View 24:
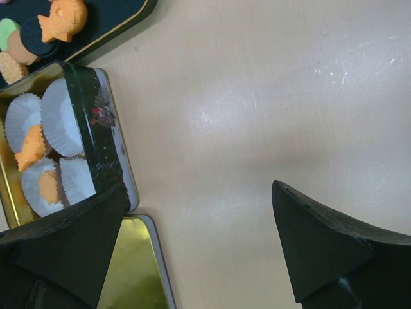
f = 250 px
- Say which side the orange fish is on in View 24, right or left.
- left
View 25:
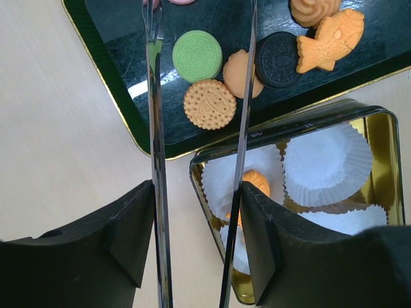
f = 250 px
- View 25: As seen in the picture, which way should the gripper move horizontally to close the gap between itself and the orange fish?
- right
